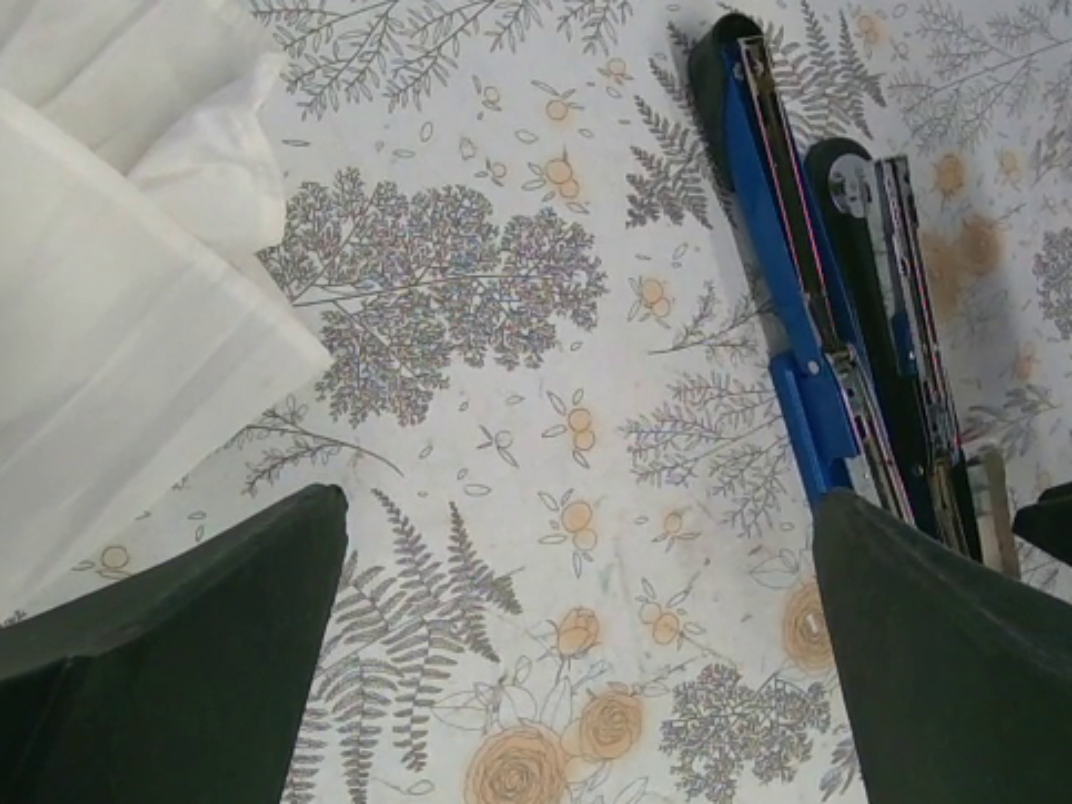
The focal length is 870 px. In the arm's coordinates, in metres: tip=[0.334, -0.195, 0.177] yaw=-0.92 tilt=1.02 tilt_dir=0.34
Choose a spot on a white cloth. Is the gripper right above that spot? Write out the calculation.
White cloth: pixel (85, 334)
Where the gripper would land: (366, 476)
Offset right in the image ≈ -0.085 m
Offset up in the image ≈ 0.041 m
Image right, in the arm's axes = (cos(yaw), sin(yaw)) = (cos(-0.92), sin(-0.92)) = (0.606, -0.796)
Image up, in the arm's axes = (-sin(yaw), cos(yaw)) = (0.796, 0.606)
Move = offset right * image right + offset up * image up = -0.085 * (0.606, -0.796) + 0.041 * (0.796, 0.606) = (-0.019, 0.093) m
Goal = tip + move = (0.334, -0.195) + (-0.019, 0.093) = (0.315, -0.102) m
Distance to move = sqrt((-0.019)^2 + 0.093^2) = 0.095 m
Lined up (within 0.02 m)? 0.095 >= 0.02, so no
